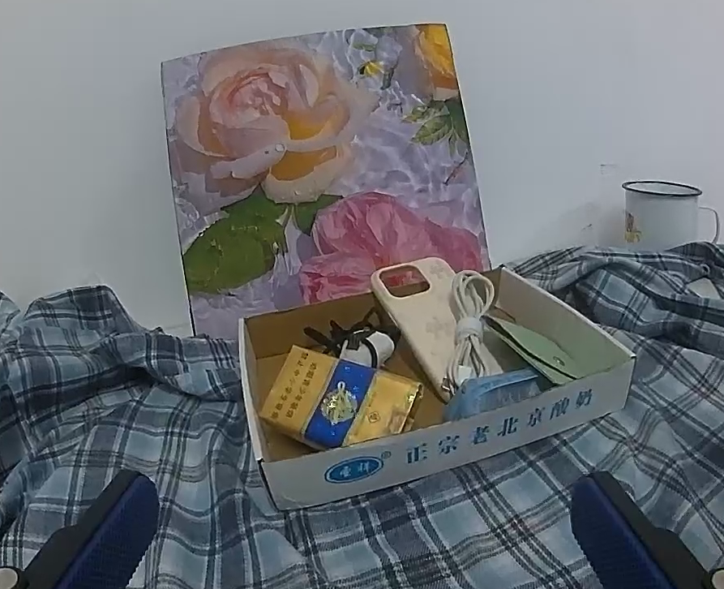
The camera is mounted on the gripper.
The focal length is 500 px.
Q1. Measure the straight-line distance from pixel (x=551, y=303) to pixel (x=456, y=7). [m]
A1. 0.374 meters

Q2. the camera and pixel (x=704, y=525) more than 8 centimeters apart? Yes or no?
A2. yes

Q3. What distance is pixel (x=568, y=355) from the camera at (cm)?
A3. 35.9 centimeters

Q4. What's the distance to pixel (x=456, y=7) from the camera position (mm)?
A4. 513 millimeters

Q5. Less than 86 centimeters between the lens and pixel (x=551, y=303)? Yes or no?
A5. yes

